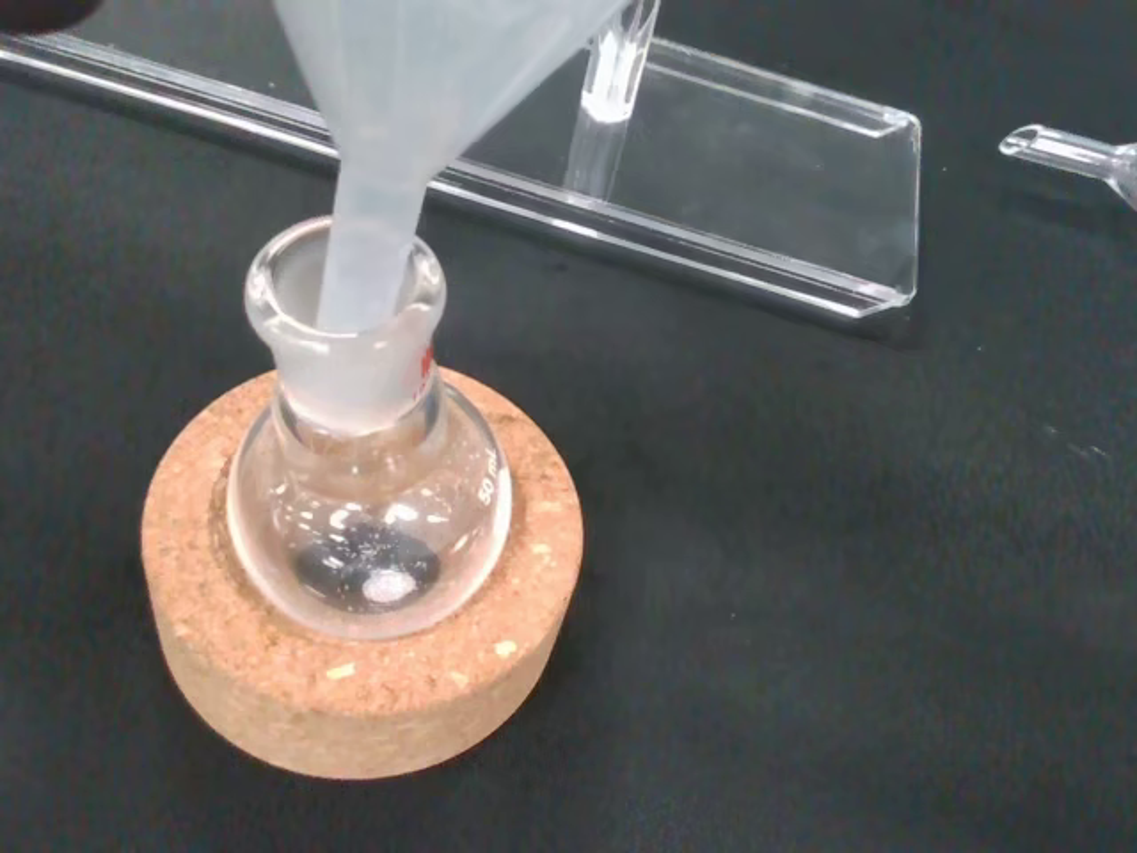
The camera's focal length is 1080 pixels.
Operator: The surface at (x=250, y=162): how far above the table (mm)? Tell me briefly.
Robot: Relative to the table, the height of the surface at (x=250, y=162) is 0 mm.
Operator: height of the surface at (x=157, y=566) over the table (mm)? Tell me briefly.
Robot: Relative to the table, the height of the surface at (x=157, y=566) is 31 mm.
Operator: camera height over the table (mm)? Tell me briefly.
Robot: The camera is 195 mm above the table.
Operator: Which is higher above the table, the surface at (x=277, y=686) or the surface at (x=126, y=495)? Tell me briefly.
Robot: Of the surface at (x=277, y=686) and the surface at (x=126, y=495), the surface at (x=277, y=686) is higher.
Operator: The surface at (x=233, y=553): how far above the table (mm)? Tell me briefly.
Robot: Relative to the table, the height of the surface at (x=233, y=553) is 32 mm.
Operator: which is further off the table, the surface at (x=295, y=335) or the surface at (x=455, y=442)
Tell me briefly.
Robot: The one that's higher is the surface at (x=295, y=335).
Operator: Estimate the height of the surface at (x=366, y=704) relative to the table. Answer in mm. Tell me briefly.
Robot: Measured up from the table, the surface at (x=366, y=704) is at 30 mm.
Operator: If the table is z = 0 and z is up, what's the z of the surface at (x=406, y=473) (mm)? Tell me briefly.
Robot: Relative to the table, the height of the surface at (x=406, y=473) is 53 mm.
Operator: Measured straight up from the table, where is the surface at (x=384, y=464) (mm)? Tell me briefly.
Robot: Relative to the table, the height of the surface at (x=384, y=464) is 55 mm.
